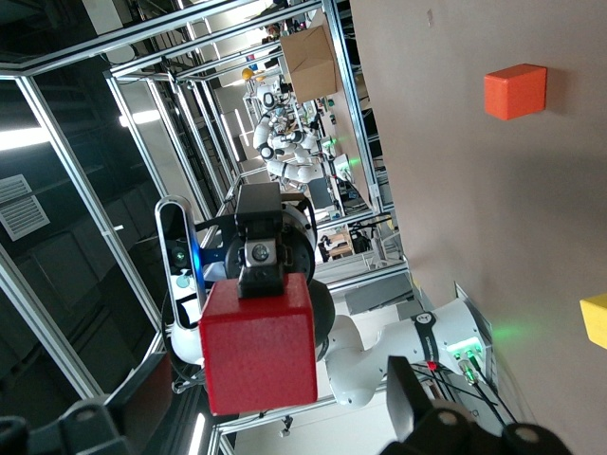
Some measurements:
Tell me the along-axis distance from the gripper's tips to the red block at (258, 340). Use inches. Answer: Around 0.8 in
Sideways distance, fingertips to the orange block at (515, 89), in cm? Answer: 26.2 cm to the right
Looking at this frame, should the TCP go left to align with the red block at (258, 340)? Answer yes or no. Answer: Yes
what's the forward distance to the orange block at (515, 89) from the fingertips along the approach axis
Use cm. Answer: Around 28.9 cm
